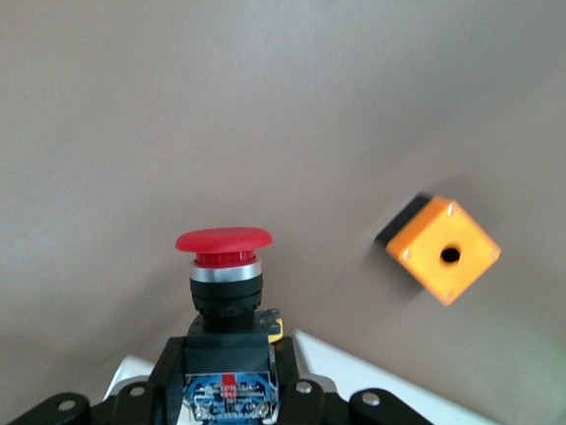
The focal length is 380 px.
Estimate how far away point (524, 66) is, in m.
0.391
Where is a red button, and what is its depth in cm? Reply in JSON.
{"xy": [224, 275], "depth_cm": 15.2}
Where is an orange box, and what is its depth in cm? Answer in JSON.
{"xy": [441, 249], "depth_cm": 36.3}
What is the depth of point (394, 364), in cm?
46.4
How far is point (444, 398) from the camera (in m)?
0.482
